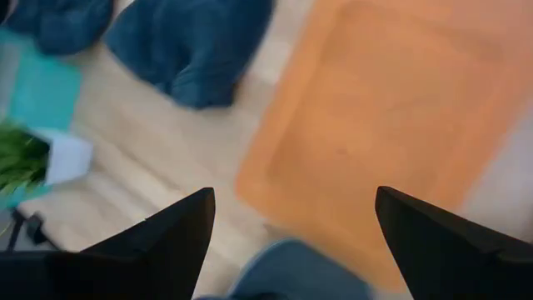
1. How far left or right of the fingertips is the orange tray seen at (376, 108) in inches? Format: JSON Use signs: + is right.
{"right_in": 4.1}
2. If the end effector travels 10 inches straight along where it's pointed, does it stop short of the orange tray seen at (376, 108)? Format: JSON
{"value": false}
